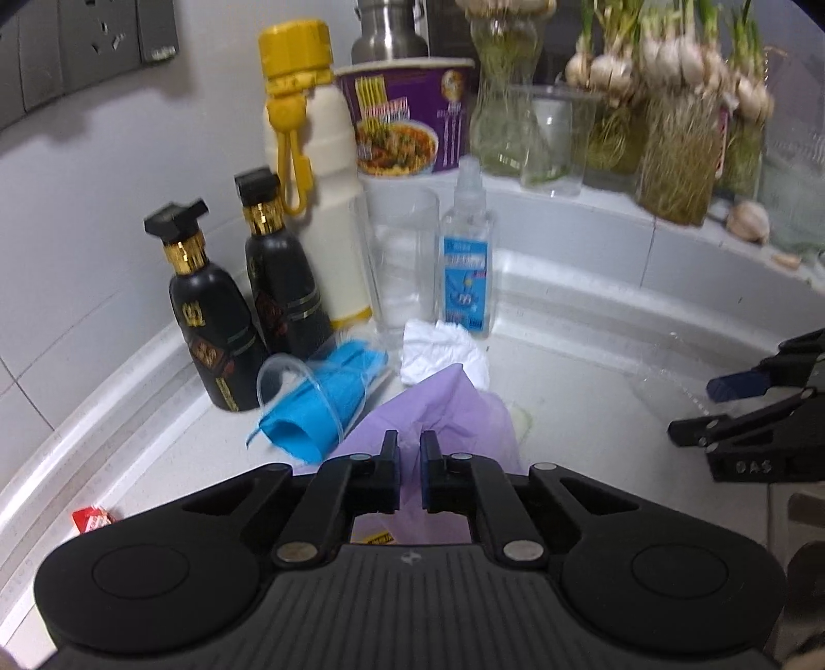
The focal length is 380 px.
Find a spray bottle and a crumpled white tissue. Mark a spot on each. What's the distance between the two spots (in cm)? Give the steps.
Spray bottle: pixel (466, 258), depth: about 26.0 cm
Crumpled white tissue: pixel (443, 353), depth: about 24.8 cm
Difference across the image: about 6.9 cm
Depth difference = 26.0 - 24.8 = 1.2 cm
Total distance = sqrt(difference across the image^2 + depth difference^2) = sqrt(6.9^2 + 1.2^2) = 7.0 cm
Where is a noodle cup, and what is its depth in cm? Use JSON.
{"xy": [407, 117], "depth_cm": 26.4}
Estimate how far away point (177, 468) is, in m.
0.217
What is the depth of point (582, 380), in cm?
25.9
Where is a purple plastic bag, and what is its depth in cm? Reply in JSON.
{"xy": [439, 417], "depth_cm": 16.1}
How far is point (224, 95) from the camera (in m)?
0.212
